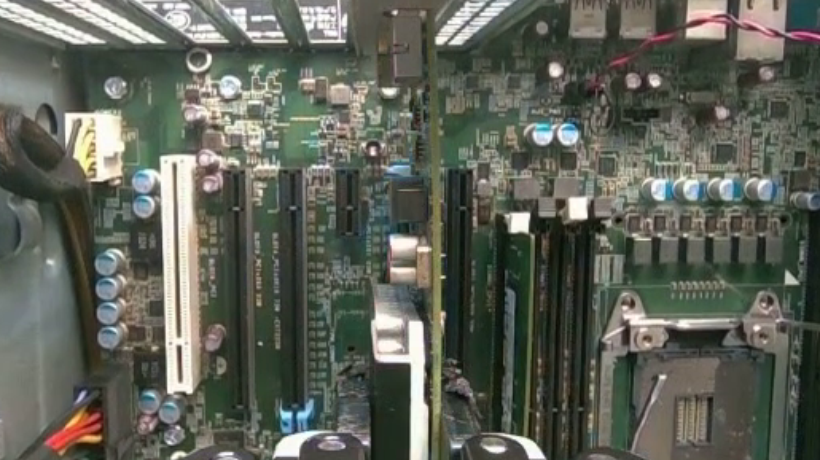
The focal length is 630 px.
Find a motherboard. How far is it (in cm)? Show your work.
Position in the image: (628, 206)
Endpoints: (96, 222), (804, 269)
Span in pixels = √((804 - 96)² + (269 - 222)²) = 710 px
Actual span ≈ 27.4 cm
Distance = focal length × actual span / span in pixels = 630 × 27.4 / 710 = 24.3 cm
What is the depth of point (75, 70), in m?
0.226
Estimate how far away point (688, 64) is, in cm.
23.3
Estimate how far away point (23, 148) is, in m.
0.177
